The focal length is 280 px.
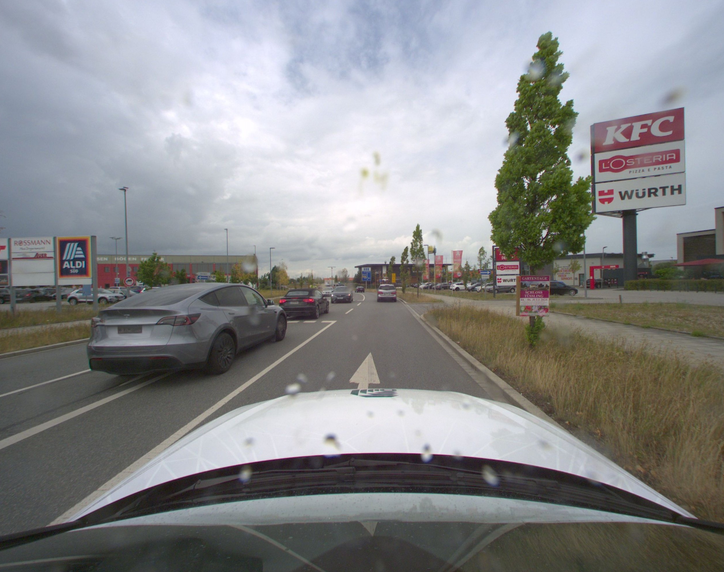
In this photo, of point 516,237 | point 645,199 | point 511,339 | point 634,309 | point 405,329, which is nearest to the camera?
point 516,237

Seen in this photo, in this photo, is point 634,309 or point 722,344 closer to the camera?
point 722,344

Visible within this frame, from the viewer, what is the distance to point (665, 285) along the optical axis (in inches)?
1130

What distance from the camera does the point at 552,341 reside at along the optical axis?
21.1 ft

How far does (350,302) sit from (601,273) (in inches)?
1944

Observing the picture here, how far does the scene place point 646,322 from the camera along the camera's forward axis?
8.54 metres

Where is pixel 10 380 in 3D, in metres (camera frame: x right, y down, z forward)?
(-6.25, 1.66, 5.21)

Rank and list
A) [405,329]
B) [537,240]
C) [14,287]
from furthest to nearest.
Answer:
[14,287] → [405,329] → [537,240]

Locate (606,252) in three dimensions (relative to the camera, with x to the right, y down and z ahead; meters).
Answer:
(43.73, -5.80, 48.86)

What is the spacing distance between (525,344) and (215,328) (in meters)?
6.15

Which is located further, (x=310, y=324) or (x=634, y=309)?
(x=634, y=309)

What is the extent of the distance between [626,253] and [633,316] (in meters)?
30.4

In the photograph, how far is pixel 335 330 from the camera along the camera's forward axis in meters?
9.55

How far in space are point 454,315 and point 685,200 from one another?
37890mm

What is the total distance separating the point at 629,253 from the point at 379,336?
130ft

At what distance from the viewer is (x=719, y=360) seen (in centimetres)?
469

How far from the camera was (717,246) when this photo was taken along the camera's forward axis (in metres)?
33.1

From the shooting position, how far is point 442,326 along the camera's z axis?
9.10 meters

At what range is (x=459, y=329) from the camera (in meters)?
7.77

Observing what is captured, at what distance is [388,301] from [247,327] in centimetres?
2142

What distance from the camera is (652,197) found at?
30308mm

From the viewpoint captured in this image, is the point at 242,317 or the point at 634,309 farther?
the point at 634,309

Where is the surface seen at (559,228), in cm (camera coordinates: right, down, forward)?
(370, -106, 513)
